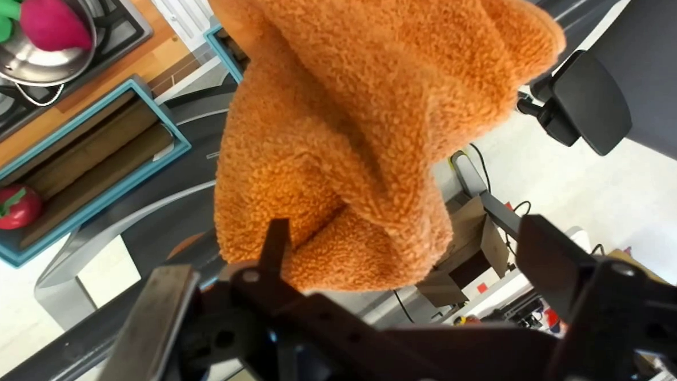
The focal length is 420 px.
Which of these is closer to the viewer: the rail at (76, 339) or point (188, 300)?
Out of the rail at (76, 339) and point (188, 300), closest to the camera is point (188, 300).

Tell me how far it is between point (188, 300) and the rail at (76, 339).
The distance separating point (188, 300) and the rail at (76, 339) is roughly 13.4 centimetres.

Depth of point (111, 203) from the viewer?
The camera is separated from point (111, 203) by 48.6 centimetres.

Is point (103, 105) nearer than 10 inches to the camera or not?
No.

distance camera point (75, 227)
In camera coordinates, point (75, 227) has a depth of 48.6 centimetres.

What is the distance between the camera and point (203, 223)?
The distance from the camera to point (203, 223) is 84.6 centimetres.

